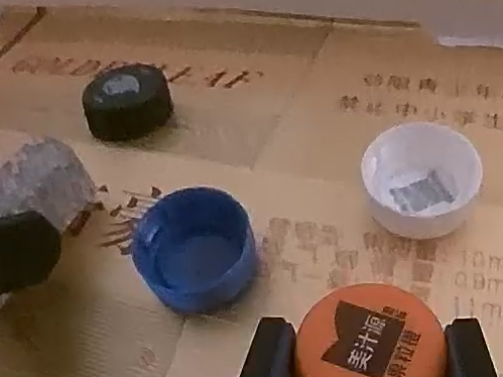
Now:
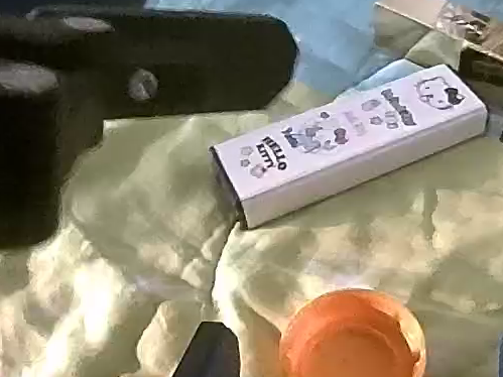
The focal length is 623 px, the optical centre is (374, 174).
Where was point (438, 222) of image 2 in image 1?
out of view
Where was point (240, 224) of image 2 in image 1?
out of view
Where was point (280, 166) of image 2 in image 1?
out of view
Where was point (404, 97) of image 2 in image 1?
out of view
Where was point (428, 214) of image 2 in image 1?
out of view
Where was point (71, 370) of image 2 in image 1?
out of view
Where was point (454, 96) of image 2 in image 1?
out of view
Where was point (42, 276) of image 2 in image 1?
out of view
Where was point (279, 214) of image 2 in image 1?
out of view
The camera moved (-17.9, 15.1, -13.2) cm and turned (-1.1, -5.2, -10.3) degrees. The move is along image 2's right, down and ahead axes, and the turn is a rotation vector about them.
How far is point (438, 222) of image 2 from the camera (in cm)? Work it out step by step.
Same point in image 1: out of view, so can't triangulate
Depth by eye ≈ 16.2 cm
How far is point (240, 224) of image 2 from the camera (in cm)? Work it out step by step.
Same point in image 1: out of view, so can't triangulate
Depth by eye ≈ 16.2 cm
